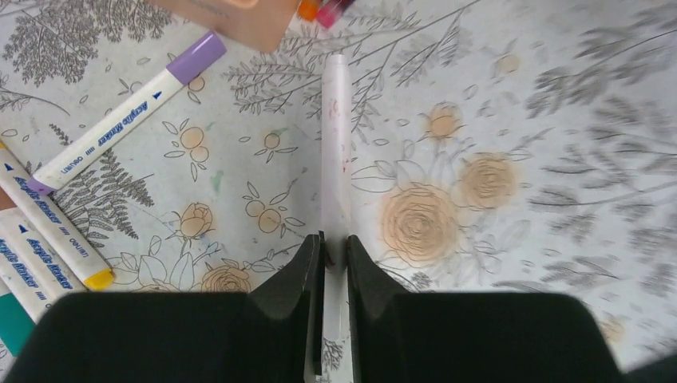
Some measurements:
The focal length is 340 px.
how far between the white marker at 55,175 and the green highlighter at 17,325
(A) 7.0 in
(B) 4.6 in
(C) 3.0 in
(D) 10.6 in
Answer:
(C) 3.0 in
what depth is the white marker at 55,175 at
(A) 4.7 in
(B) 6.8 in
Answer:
(B) 6.8 in
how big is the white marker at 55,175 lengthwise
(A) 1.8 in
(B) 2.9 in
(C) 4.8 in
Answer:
(C) 4.8 in
